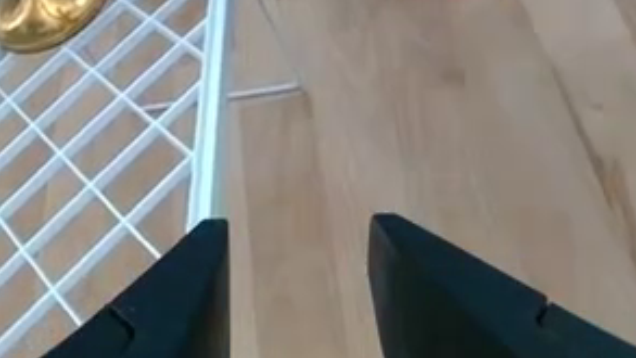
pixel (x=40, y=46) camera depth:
30.8 centimetres
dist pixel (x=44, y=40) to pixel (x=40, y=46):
0.4 centimetres
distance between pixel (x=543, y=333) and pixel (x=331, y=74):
39.5 centimetres
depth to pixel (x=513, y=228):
37.7 centimetres
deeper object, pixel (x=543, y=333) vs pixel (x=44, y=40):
pixel (x=44, y=40)
